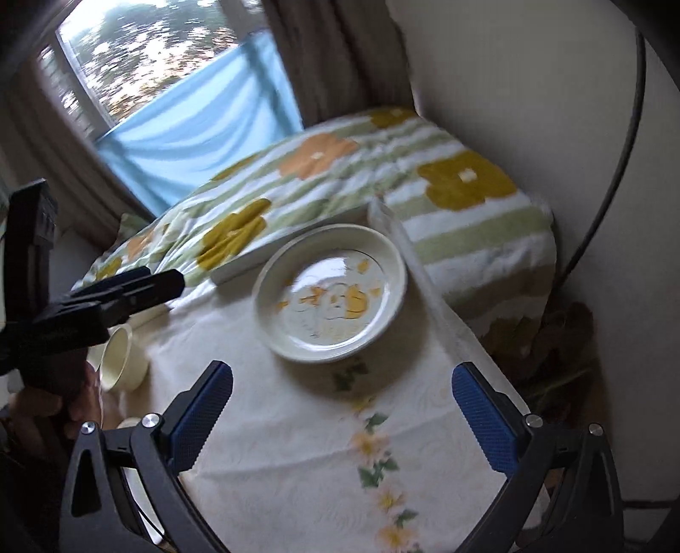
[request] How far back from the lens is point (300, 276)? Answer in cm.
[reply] ~34.3 cm
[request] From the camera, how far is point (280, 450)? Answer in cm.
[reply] ~22.6 cm
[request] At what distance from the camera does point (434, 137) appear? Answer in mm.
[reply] ~740 mm
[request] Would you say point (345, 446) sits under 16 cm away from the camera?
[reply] nope
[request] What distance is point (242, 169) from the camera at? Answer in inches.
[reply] ~39.8 in
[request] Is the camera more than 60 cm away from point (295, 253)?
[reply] nope
